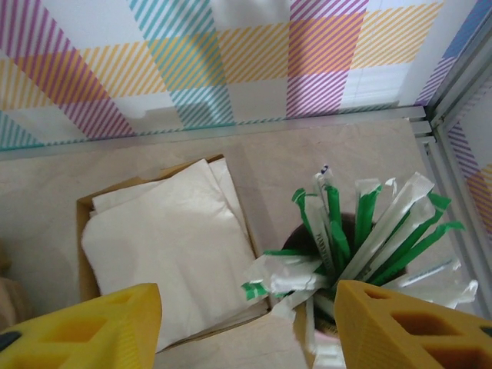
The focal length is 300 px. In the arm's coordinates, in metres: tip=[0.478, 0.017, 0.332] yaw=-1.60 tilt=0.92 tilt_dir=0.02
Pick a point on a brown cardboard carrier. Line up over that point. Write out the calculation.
Brown cardboard carrier: pixel (88, 284)
Spot straight below the gripper: (263, 327)
Error right in the image ≈ -0.215 m
Error up in the image ≈ 0.049 m
Image right, in the arm's axes = (cos(yaw), sin(yaw)) = (cos(-1.60), sin(-1.60)) = (-0.029, -1.000)
Image up, in the arm's axes = (-sin(yaw), cos(yaw)) = (1.000, -0.029)
Move = error right × image right + error up × image up = -0.215 × (-0.029, -1.000) + 0.049 × (1.000, -0.029) = (0.055, 0.214) m
Target = tip + move = (0.478, 0.017) + (0.055, 0.214) = (0.533, 0.231) m
Distance to move = √(0.055² + 0.214²) = 0.221 m
Lined up already (within 0.02 m)? 0.221 ≥ 0.02, so no
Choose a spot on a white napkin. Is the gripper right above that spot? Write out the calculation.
White napkin: pixel (177, 237)
Spot straight below the gripper: (263, 327)
Error right in the image ≈ -0.109 m
Error up in the image ≈ 0.108 m
Image right, in the arm's axes = (cos(yaw), sin(yaw)) = (cos(-1.60), sin(-1.60)) = (-0.029, -1.000)
Image up, in the arm's axes = (-sin(yaw), cos(yaw)) = (1.000, -0.029)
Move = error right × image right + error up × image up = -0.109 × (-0.029, -1.000) + 0.108 × (1.000, -0.029) = (0.111, 0.106) m
Target = tip + move = (0.478, 0.017) + (0.111, 0.106) = (0.589, 0.123) m
Distance to move = √(0.111² + 0.106²) = 0.153 m
Lined up (within 0.02 m)? 0.153 ≥ 0.02, so no
